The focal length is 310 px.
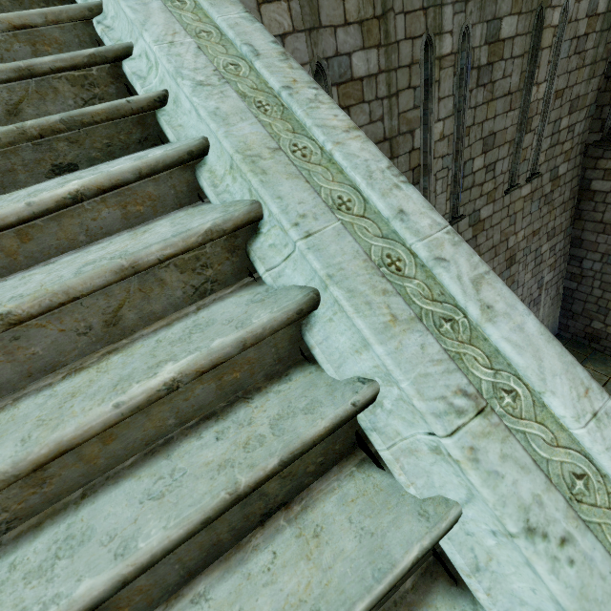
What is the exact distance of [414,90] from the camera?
5.29 meters

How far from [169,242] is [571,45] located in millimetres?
10621

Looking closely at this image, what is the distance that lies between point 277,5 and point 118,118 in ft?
12.5

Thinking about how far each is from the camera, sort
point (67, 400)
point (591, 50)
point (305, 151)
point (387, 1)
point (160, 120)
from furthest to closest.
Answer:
point (591, 50)
point (387, 1)
point (160, 120)
point (305, 151)
point (67, 400)

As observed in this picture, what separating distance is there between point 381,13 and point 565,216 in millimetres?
9422

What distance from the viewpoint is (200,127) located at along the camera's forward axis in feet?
4.18

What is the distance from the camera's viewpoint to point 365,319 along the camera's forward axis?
91 cm

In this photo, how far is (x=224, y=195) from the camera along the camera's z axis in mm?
1230

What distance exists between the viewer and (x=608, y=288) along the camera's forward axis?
1052 centimetres

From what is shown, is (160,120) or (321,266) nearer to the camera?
(321,266)

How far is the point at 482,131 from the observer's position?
21.7 ft

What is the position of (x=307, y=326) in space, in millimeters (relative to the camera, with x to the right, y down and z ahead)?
(8, 75, 1060)

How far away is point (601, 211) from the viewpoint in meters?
9.70

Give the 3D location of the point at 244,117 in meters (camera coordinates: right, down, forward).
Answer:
(-0.24, -0.73, 1.19)

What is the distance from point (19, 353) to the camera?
0.94 meters

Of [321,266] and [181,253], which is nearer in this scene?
[321,266]

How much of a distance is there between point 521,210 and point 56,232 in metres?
10.6

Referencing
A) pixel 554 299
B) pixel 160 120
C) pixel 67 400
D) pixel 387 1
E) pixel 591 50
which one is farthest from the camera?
pixel 554 299

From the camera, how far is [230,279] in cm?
120

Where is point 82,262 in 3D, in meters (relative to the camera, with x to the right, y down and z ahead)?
(-0.75, -0.15, 1.03)

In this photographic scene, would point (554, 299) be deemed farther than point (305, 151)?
Yes

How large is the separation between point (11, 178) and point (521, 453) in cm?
201

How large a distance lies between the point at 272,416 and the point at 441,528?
1.83ft
